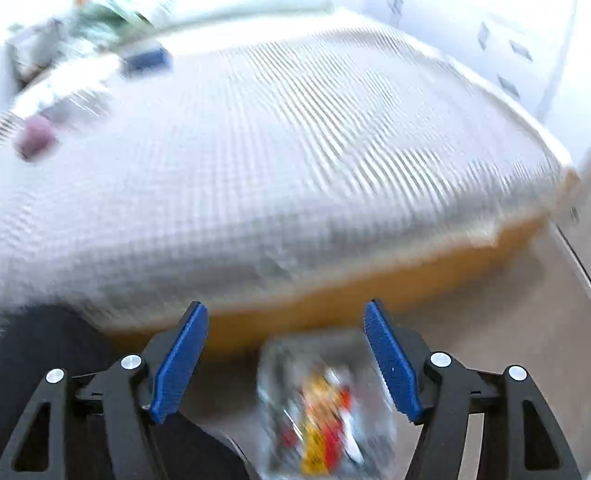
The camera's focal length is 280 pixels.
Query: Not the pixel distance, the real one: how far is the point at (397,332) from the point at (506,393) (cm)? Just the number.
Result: 4.6
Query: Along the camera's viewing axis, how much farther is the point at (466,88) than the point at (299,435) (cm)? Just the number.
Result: 11.6
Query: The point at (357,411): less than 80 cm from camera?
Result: yes
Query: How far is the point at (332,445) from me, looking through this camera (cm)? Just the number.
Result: 43.8
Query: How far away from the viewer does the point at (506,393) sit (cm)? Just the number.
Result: 5.8
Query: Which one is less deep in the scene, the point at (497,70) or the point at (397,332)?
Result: point at (397,332)
